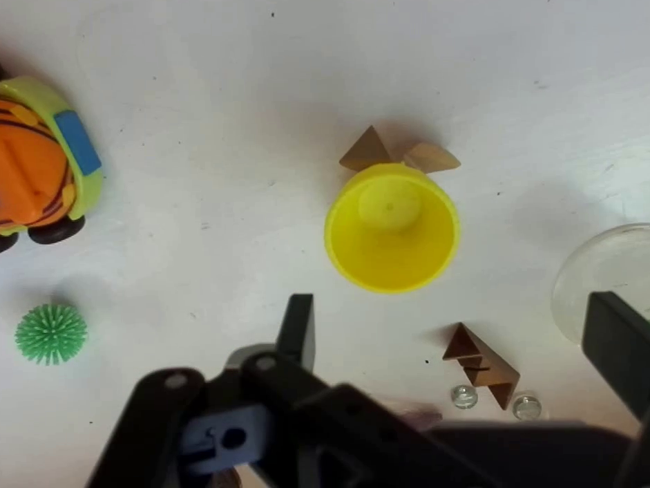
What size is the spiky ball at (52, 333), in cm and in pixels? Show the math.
Physical size ≈ 3.9 cm
Endpoints: (33, 307), (71, 359)
Apparent size = √((71 - 33)² + (359 - 307)²) = 64 px
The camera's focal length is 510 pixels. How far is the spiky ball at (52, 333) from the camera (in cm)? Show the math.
Depth = focal length · physical size / apparent size = 510 · 3.9 / 64 = 31.1 cm
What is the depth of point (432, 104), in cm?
27.3
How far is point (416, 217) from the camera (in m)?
0.248
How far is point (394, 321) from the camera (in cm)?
33.7
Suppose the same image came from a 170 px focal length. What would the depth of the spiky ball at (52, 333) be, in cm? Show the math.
Depth = focal length · physical size / apparent size = 170 · 3.9 / 64 = 10.4 cm
